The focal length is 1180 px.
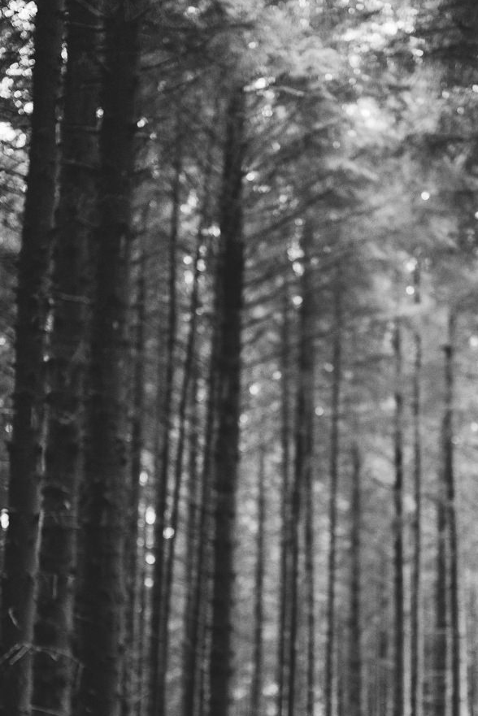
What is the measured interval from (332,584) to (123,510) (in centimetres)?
1119

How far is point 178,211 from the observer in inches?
566

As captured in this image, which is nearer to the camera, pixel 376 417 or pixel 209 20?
pixel 209 20

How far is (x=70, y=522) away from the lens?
8.75m

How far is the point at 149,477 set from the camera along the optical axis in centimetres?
1959

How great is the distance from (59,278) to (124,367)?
0.83m

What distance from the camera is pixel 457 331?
61.6ft

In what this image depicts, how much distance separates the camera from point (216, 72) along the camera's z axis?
35.4ft

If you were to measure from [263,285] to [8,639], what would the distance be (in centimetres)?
988

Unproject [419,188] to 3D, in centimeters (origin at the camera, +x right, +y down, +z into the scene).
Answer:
(215, -200, 1410)

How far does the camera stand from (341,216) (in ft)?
47.0

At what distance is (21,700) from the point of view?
657 centimetres

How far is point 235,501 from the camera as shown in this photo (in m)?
12.3

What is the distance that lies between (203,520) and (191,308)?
2.62 metres

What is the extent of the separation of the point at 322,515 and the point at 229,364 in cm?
1459

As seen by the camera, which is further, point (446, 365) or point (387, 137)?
point (446, 365)

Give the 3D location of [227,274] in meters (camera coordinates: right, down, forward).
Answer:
(-0.12, -0.91, 13.12)

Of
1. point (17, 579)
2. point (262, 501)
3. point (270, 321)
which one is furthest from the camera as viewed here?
point (262, 501)

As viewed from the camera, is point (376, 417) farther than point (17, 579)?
Yes

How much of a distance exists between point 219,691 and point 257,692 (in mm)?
9874

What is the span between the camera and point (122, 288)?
9.04m

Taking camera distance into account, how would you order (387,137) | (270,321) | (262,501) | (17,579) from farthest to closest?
(262,501)
(270,321)
(387,137)
(17,579)

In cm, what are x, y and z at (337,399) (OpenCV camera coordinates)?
(158, 67, 1870)
